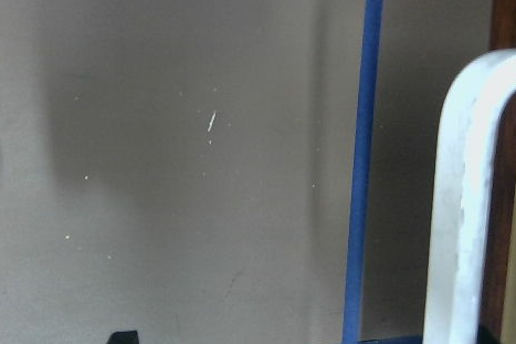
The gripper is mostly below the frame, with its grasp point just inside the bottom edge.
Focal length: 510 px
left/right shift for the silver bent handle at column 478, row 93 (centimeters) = right by 4
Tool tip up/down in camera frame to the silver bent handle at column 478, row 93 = up
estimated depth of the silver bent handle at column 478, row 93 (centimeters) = 13
